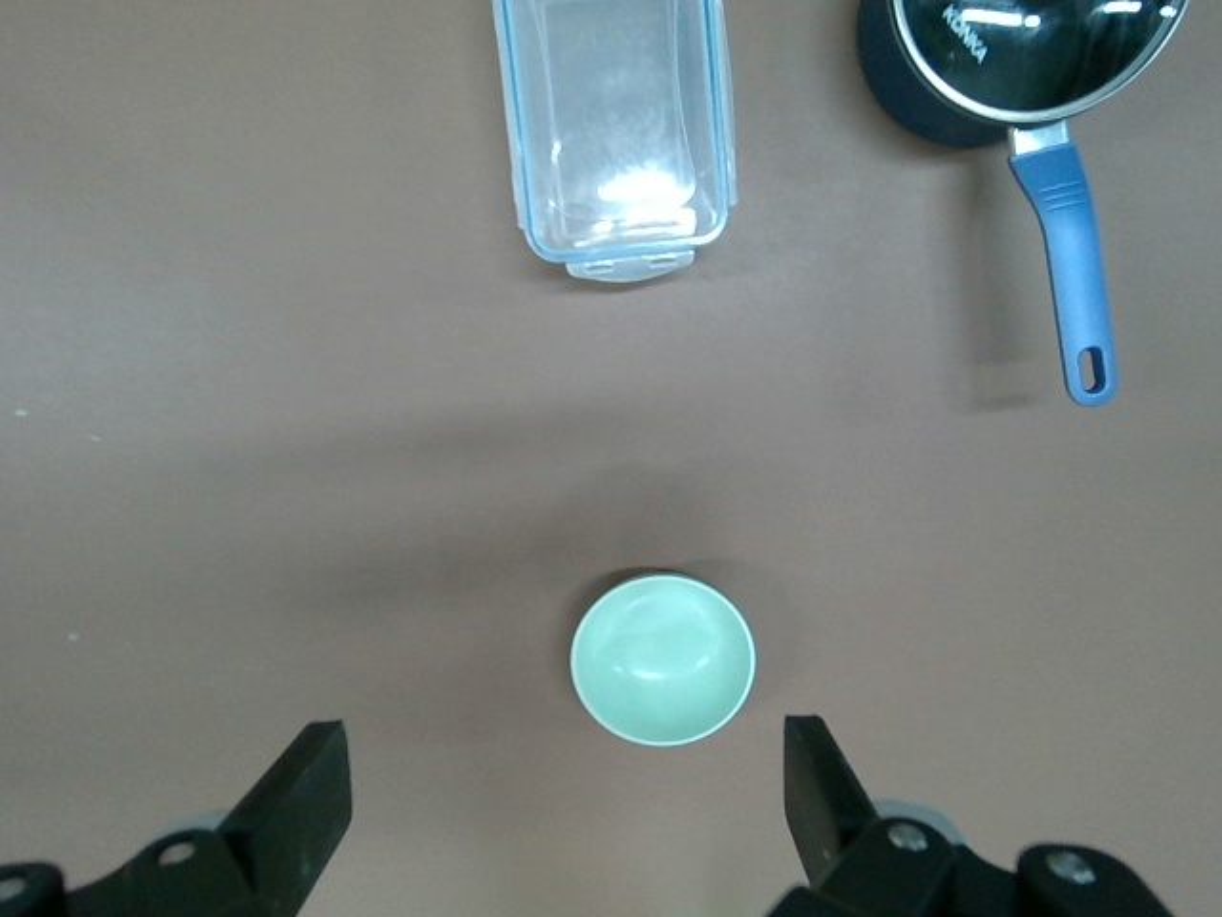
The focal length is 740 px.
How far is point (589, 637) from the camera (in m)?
0.563
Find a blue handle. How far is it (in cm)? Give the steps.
Pixel: (1051, 172)
Endpoints: (1043, 150), (1105, 400)
Size in the image = sqrt((1105 - 1043)^2 + (400 - 150)^2) = 258 px
Actual size ≈ 15.9 cm
Distance from the camera = focal length * actual size / size in the image = 740 * 15.9 / 258 = 45.6 cm
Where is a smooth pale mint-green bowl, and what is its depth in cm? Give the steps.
Pixel: (663, 648)
Endpoints: (600, 598), (725, 722)
Size in the image = sqrt((725 - 600)^2 + (722 - 598)^2) = 176 px
Actual size ≈ 13.3 cm
Distance from the camera = focal length * actual size / size in the image = 740 * 13.3 / 176 = 55.9 cm
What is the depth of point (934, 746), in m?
0.603
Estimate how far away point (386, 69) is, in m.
0.518
